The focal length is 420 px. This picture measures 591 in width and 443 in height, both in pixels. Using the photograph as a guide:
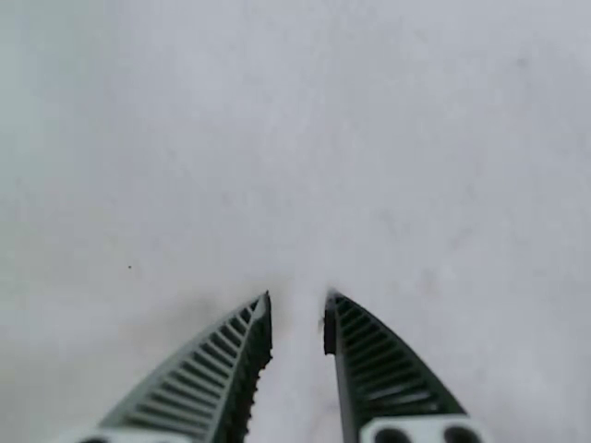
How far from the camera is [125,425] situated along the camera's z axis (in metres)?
0.081

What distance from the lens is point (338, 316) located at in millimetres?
114

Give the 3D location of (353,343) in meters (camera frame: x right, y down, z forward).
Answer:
(0.014, 0.030, 0.103)

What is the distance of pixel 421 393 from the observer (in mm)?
88

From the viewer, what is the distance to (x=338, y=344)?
10.6 centimetres

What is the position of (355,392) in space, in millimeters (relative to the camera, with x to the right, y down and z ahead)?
(13, 36, 89)

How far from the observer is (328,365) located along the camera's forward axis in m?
0.142

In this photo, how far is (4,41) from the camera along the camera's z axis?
0.138 metres

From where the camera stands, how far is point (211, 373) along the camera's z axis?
9.5 cm

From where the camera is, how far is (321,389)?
0.464 feet

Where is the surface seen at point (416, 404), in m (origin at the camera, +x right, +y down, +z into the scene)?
(0.025, 0.037, 0.085)

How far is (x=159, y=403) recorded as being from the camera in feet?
0.283
